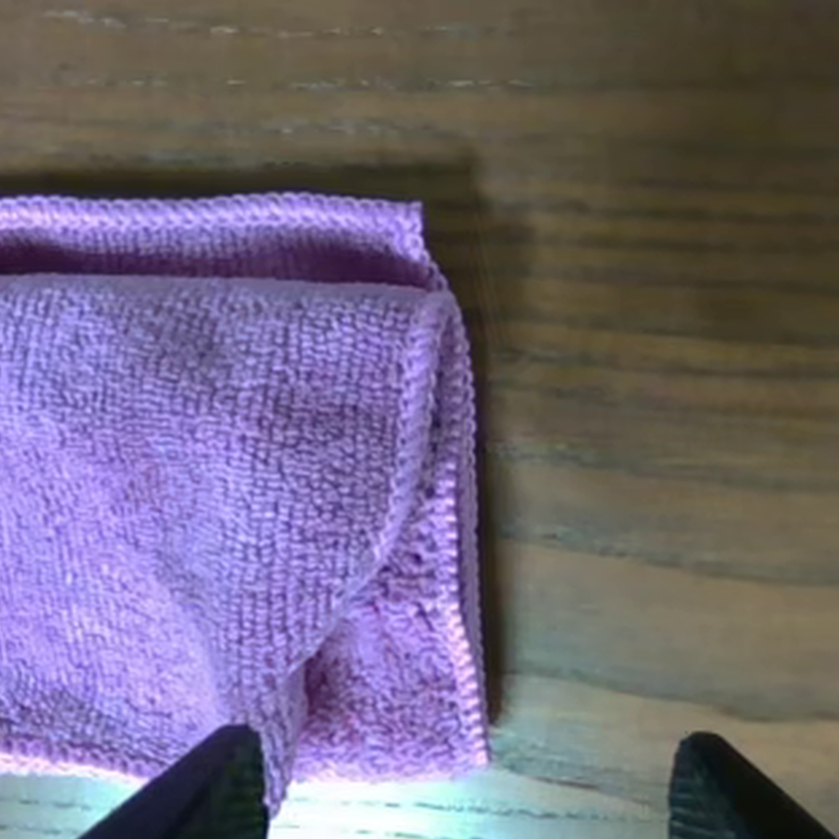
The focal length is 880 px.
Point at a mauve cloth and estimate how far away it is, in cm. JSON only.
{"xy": [44, 516], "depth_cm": 14.5}
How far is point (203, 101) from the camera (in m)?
0.15
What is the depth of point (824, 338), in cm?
14.5
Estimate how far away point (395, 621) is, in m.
0.14
